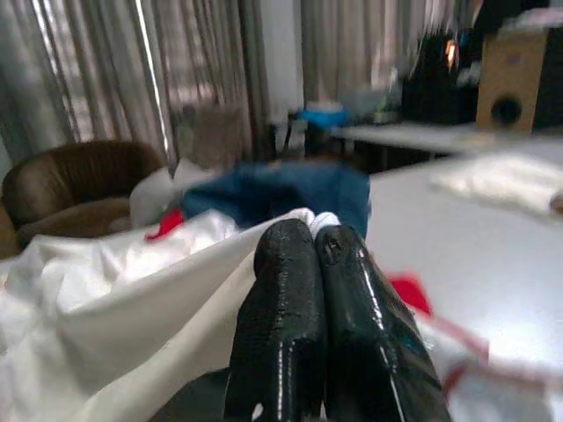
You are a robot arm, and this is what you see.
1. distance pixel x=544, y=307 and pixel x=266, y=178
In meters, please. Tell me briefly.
Going straight from pixel x=544, y=307 to pixel x=266, y=178 covers 0.339m.
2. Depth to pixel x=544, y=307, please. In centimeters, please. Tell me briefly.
Pixel x=544, y=307 is at a depth of 39.1cm.
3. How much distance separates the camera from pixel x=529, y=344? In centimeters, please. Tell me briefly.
The z-distance from the camera to pixel x=529, y=344 is 34.1cm.
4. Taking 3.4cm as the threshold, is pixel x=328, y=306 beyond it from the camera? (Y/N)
Y
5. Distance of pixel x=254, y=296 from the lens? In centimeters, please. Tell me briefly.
Measured from the camera, pixel x=254, y=296 is 7.0cm away.
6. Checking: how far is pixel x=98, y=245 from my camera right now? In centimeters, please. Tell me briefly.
The camera is separated from pixel x=98, y=245 by 34.4cm.
